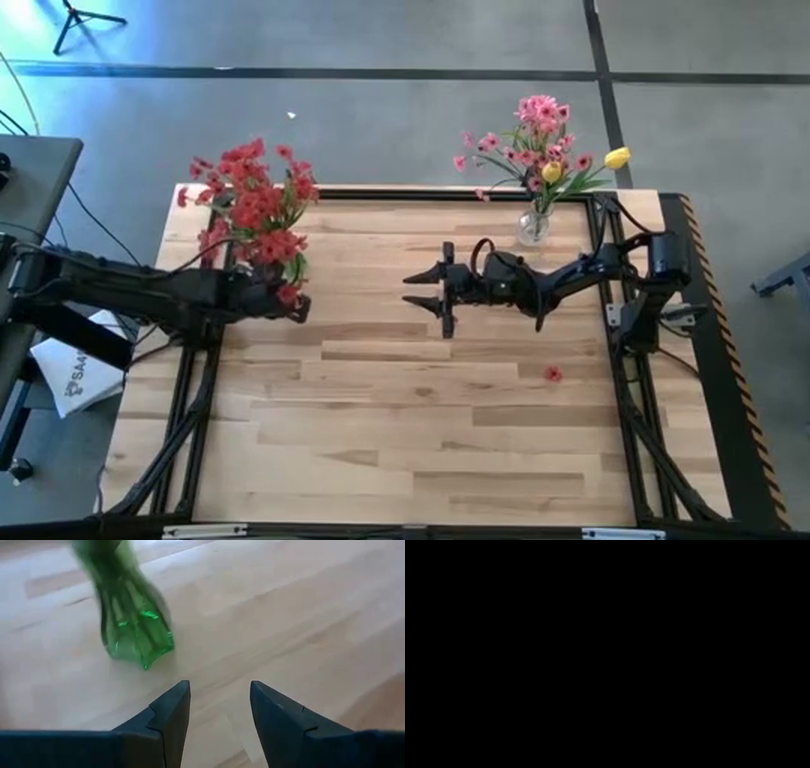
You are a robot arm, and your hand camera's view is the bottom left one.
> In the direction the gripper is pointing, how far off is the green vase at (133, 623), in inches?
2.3
> The green vase at (133, 623): does the gripper go up or down in its camera picture to point straight at it?
up
> How far sideways must you move the gripper to be aligned with the green vase at (133, 623), in inches? Positive means left.
2.5
